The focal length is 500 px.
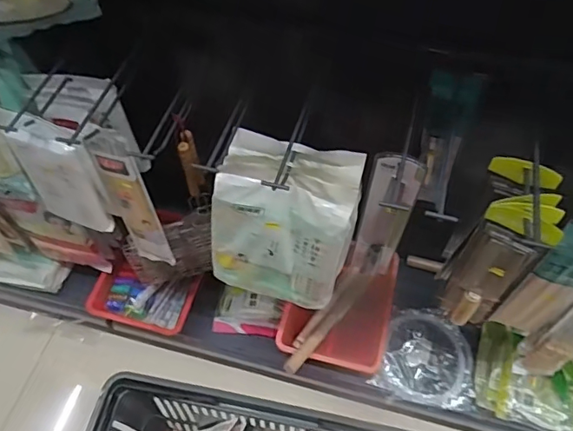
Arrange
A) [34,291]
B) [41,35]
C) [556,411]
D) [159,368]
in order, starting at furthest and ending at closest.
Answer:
[159,368] > [34,291] > [556,411] > [41,35]

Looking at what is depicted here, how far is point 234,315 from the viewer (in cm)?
129.7

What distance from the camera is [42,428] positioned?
1376 mm

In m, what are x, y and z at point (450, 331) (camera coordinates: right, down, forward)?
(0.414, 0.293, 1.254)

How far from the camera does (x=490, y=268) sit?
0.74m

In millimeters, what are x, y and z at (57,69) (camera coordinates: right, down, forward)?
(-378, -240, 820)

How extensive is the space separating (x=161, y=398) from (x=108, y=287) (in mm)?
590

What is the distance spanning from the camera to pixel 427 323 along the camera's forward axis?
1.26 m

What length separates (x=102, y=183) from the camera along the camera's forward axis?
2.777 ft

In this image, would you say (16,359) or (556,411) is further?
(16,359)

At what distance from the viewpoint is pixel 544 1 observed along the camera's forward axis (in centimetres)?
90.1

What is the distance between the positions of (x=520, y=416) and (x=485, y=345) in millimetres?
173

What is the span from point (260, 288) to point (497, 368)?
640mm

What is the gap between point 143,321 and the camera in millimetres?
1247

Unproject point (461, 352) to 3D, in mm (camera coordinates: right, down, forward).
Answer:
(436, 340, 1235)

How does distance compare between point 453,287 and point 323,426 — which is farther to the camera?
point 453,287

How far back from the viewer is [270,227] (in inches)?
30.95

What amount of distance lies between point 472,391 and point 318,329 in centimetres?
39.5

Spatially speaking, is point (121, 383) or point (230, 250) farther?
point (230, 250)

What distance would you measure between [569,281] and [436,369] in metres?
0.55

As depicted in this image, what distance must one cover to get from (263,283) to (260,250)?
0.10 meters

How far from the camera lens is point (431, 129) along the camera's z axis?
90.3cm

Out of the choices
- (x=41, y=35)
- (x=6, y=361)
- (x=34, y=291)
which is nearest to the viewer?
(x=41, y=35)
